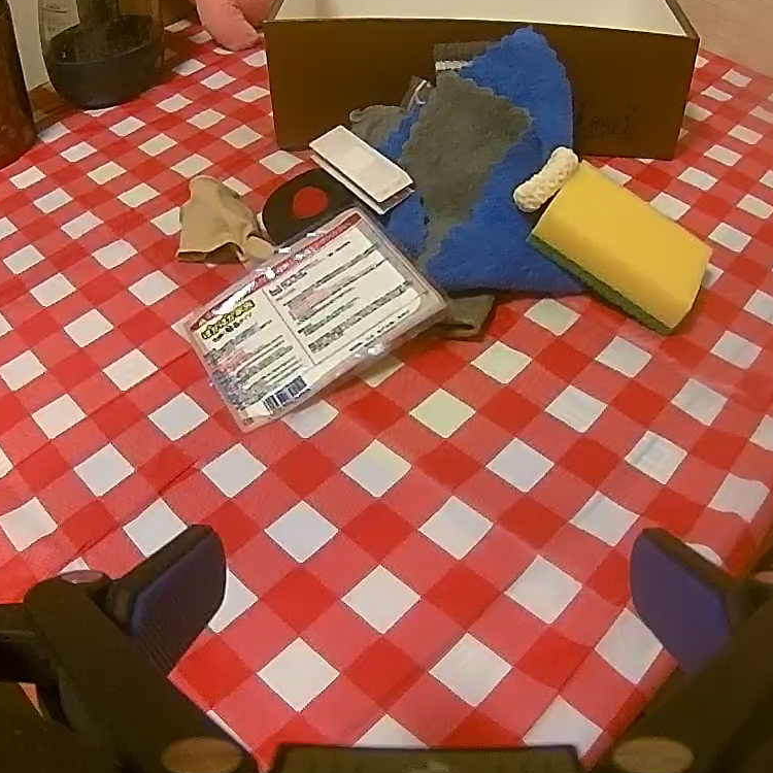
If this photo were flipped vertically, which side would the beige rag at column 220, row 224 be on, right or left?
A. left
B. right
A
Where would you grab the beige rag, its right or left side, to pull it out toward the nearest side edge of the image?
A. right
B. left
B
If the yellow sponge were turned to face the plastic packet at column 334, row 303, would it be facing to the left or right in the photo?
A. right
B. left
B
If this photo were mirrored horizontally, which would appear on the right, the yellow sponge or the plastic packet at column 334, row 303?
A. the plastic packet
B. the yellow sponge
A
